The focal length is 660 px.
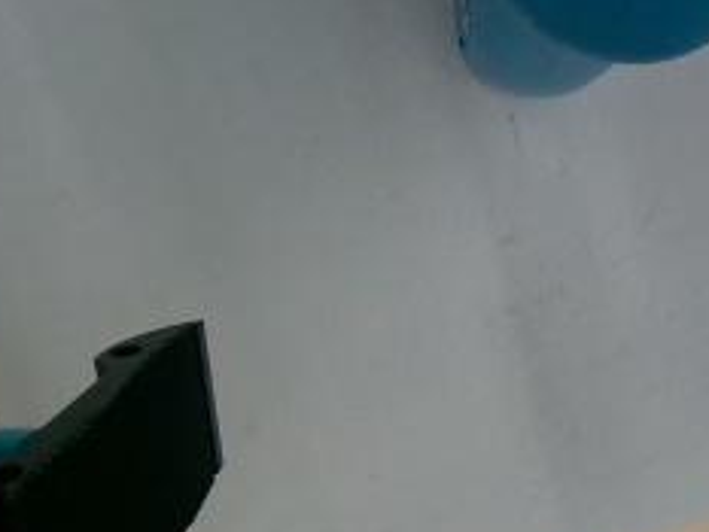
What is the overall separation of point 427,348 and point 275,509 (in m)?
0.099

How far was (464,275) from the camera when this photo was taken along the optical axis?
252 mm

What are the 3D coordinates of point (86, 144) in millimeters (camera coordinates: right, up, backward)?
(-96, 44, -261)

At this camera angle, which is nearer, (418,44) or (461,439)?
(418,44)

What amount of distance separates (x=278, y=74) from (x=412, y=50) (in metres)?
0.048

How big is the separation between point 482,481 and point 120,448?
0.221m

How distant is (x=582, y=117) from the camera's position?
0.763 feet

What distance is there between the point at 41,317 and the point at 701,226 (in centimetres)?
25.9

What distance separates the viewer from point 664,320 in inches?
9.62

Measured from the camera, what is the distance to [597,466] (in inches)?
10.31

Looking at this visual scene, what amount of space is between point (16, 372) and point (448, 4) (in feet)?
0.729

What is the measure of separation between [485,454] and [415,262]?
0.087 meters

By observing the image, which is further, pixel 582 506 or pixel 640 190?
pixel 582 506

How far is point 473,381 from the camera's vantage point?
261 millimetres

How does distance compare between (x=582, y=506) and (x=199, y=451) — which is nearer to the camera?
(x=199, y=451)

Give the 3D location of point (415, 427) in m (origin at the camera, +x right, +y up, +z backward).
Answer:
(0.025, -0.066, -0.269)

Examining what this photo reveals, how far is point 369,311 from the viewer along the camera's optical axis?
260 mm

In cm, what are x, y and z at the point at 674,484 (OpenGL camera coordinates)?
(13.5, -9.3, -25.9)

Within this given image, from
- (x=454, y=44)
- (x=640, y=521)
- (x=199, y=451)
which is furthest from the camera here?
(x=640, y=521)

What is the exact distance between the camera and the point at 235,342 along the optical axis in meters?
0.271

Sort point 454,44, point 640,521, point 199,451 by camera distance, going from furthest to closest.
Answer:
point 640,521, point 454,44, point 199,451

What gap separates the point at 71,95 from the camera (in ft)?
0.845

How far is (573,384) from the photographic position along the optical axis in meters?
0.255
